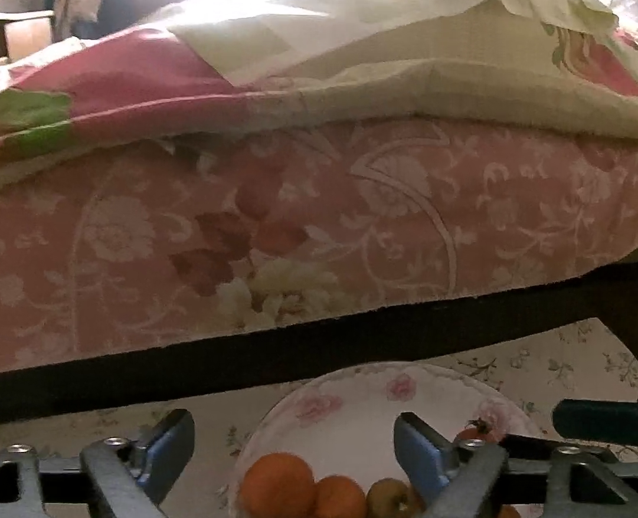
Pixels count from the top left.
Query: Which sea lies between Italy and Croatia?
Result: The Adriatic Sea
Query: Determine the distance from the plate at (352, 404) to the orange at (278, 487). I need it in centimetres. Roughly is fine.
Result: 9 centimetres
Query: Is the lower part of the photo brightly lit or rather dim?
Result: The lower part of the photo is rather dim.
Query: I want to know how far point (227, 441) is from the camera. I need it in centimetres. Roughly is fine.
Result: 26 centimetres
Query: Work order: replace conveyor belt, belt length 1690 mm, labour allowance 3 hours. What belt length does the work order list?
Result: The work order lists a belt length of 1690 mm.
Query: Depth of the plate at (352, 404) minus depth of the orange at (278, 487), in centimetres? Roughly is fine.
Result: 7 centimetres
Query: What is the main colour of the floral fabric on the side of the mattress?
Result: Pink
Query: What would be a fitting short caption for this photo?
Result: Gripper above a plate of fruit beside a bed
